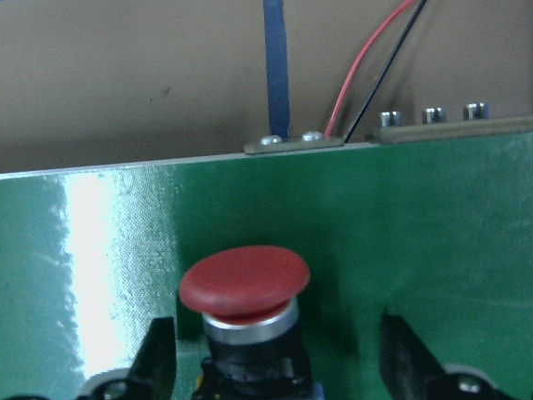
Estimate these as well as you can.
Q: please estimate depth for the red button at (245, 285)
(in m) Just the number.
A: 0.131
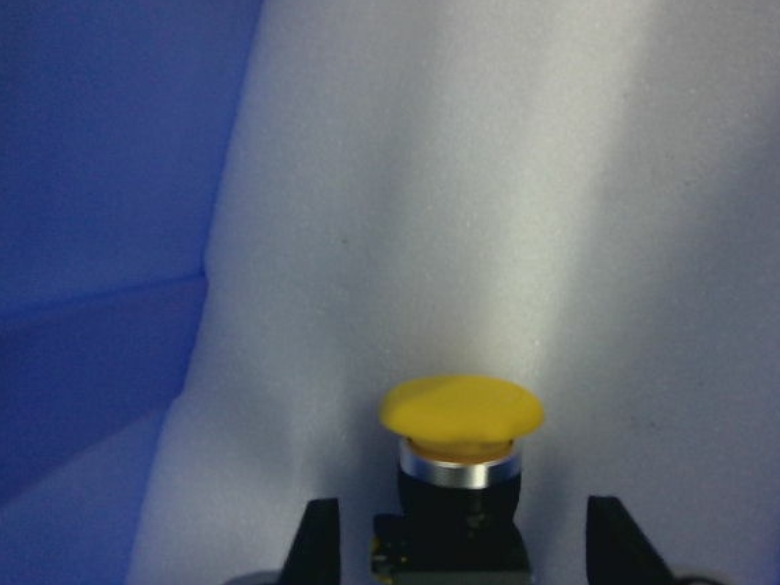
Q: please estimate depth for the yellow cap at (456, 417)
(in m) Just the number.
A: 0.146
